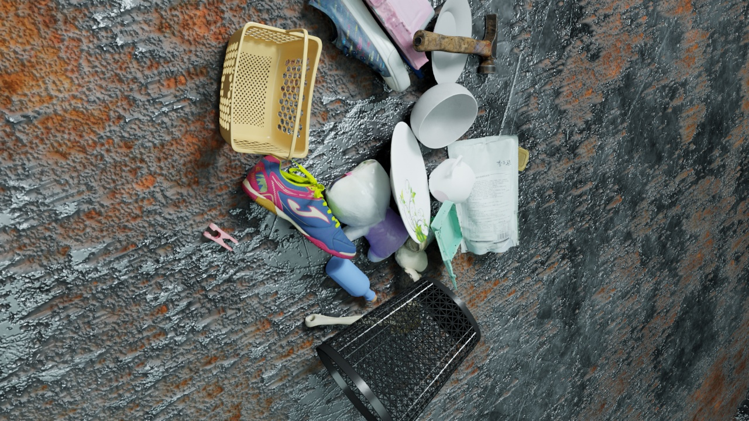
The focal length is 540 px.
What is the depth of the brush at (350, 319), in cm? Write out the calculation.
Opposite edges: (304, 320), (413, 304)
True size across the view ≈ 22.2 cm
Apparent size = √((413 - 304)² + (320 - 304)²) = 110 px
Distance = focal length × true size / apparent size = 540 × 22.2 / 110 = 109.0 cm
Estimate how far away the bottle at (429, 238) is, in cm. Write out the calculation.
Opposite edges: (429, 225), (407, 248)
True size across the view ≈ 6.5 cm
Apparent size = √((429 - 407)² + (248 - 225)²) = 32 px
Distance = focal length × true size / apparent size = 540 × 6.5 / 32 = 109.7 cm
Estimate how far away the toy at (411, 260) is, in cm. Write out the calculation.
Opposite edges: (413, 240), (413, 281)
True size across the view ≈ 8.6 cm
Apparent size = 281 - 240 = 41 px
Distance = focal length × true size / apparent size = 540 × 8.6 / 41 = 113.3 cm
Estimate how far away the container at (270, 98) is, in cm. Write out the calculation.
Opposite edges: (276, 27), (258, 153)
True size across the view ≈ 19.0 cm
Apparent size = √((276 - 258)² + (153 - 27)²) = 127 px
Distance = focal length × true size / apparent size = 540 × 19.0 / 127 = 80.8 cm
